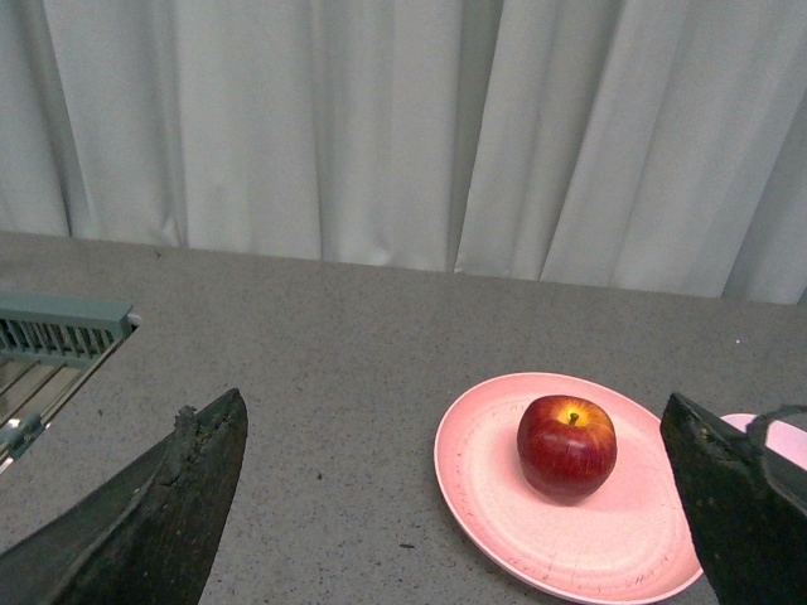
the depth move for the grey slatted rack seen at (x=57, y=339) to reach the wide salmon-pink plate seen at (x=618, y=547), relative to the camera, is closer
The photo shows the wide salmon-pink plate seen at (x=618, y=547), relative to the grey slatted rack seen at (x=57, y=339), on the right.
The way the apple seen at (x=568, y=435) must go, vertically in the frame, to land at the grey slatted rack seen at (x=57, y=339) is up.
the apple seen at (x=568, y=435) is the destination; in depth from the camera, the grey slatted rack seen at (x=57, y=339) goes closer
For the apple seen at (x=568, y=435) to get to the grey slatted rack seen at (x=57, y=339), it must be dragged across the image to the left.
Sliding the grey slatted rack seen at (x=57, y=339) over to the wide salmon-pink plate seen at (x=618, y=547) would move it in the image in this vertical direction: down.
